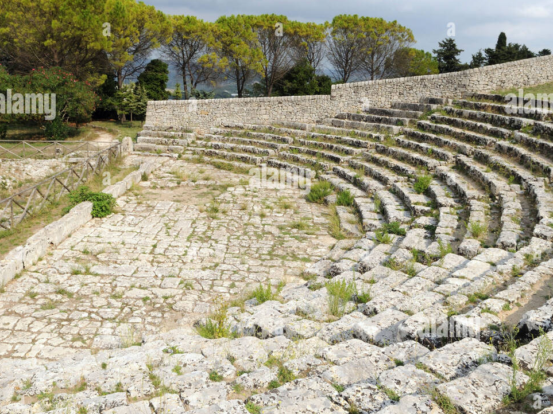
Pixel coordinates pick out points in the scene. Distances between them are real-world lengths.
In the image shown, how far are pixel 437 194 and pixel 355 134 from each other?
7.47m

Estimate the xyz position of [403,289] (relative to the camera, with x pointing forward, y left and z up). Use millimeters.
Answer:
(6302, -1824, -1184)

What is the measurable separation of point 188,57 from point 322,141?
20.1m

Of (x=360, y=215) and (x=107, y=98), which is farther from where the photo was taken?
(x=107, y=98)

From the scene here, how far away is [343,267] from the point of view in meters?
8.02

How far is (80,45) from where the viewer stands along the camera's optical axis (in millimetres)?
26741

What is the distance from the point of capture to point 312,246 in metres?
10.1

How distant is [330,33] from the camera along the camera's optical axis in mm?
35473

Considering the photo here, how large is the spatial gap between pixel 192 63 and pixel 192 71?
625mm

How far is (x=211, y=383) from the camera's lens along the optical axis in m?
4.34

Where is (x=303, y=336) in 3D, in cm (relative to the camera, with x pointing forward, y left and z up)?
(543, -33, -161)

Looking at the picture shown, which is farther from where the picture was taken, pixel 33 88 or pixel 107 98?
pixel 107 98

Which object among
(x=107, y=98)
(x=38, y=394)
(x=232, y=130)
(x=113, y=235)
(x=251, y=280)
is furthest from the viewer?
(x=107, y=98)

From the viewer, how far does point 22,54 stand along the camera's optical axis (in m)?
27.3

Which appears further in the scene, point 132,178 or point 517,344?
point 132,178

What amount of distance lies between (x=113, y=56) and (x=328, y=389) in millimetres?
29882

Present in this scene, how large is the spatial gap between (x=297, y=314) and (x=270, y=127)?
15624mm

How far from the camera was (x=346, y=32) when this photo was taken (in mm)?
35058

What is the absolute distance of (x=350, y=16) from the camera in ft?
114

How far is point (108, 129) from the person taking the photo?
26.6m

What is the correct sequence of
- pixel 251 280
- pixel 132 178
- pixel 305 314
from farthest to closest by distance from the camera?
1. pixel 132 178
2. pixel 251 280
3. pixel 305 314

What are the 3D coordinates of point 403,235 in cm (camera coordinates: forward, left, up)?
(929, -269, -60)

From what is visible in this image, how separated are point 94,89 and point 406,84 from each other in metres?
19.6
